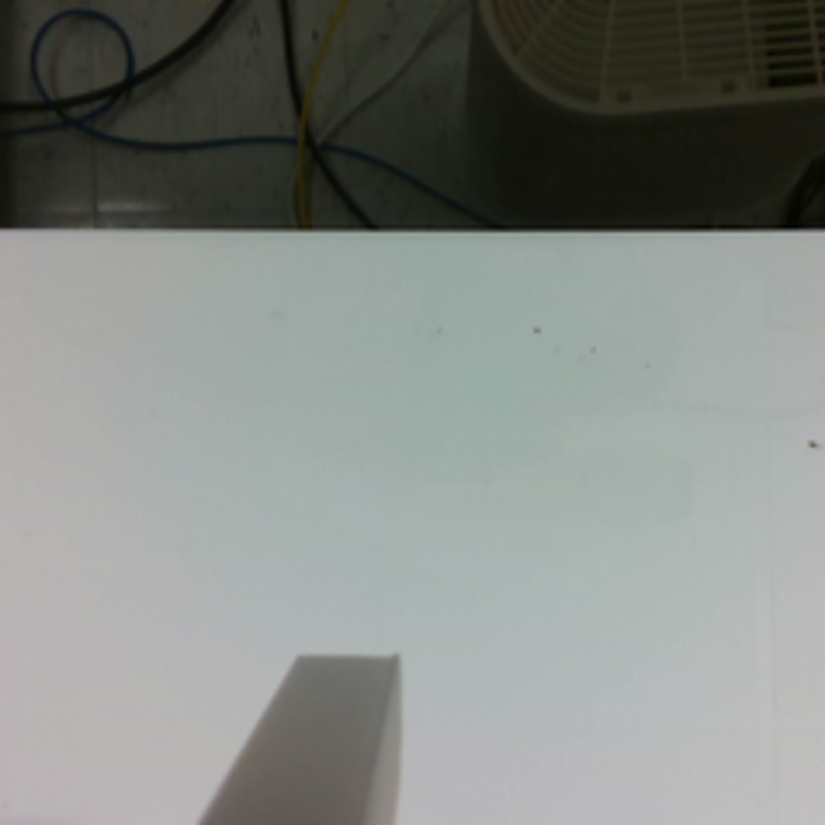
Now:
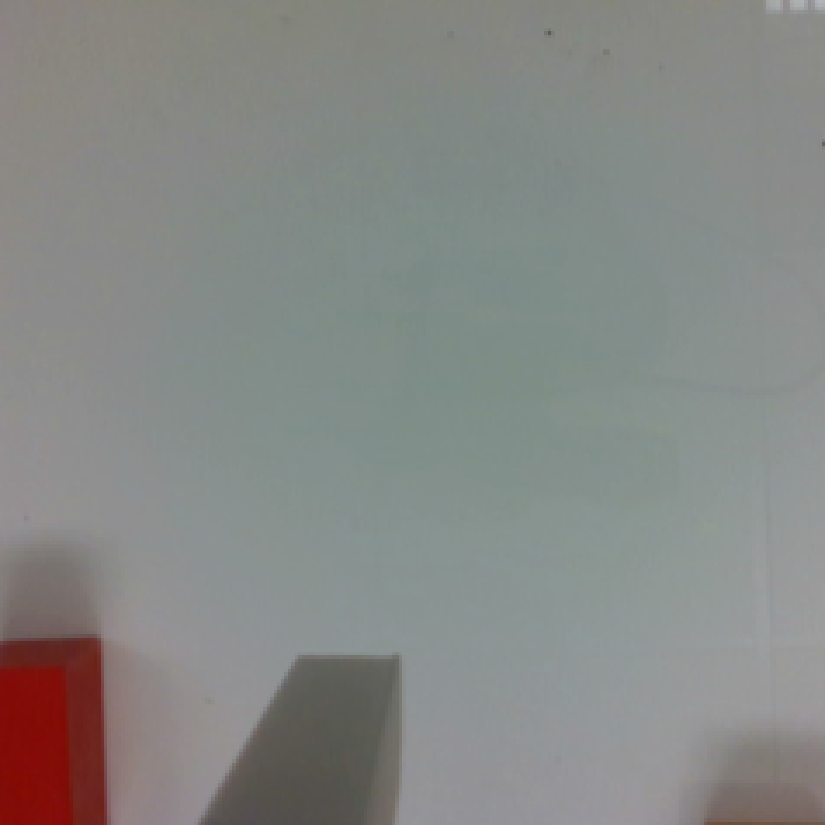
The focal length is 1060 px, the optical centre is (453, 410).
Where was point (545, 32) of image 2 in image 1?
[531, 331]
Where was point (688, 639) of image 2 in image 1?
out of view
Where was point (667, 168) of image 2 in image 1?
[650, 464]
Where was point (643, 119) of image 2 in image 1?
[627, 416]
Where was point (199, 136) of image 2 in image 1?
[187, 429]
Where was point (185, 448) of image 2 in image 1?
[165, 737]
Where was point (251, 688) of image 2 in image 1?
out of view
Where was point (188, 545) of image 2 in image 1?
out of view
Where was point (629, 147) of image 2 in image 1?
[613, 443]
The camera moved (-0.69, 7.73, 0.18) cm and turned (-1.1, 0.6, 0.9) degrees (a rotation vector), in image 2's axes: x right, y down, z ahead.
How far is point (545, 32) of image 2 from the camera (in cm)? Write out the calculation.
Match in image 1: (531, 331)
Lens distortion: small
Corrected for the turn = (531, 331) rotated by (1.1, -0.6, -0.9) degrees = (519, 309)
Shift in y = 309 − 32 = 277 px
Pixels from centre = 309 − 410 = -101 px
Depth = (focal length × move down − pixels from centre × move ahead) ÷ shift = (1060 × 7.73 − (-101) × 0.18) ÷ 277 = (8193.8 − (-18.18)) ÷ 277 = 8211.98 ÷ 277 = 29.6 cm
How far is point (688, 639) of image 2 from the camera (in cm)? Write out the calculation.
Match in image 1: out of view, so can't triangulate
Depth by eye ≈ 30.6 cm
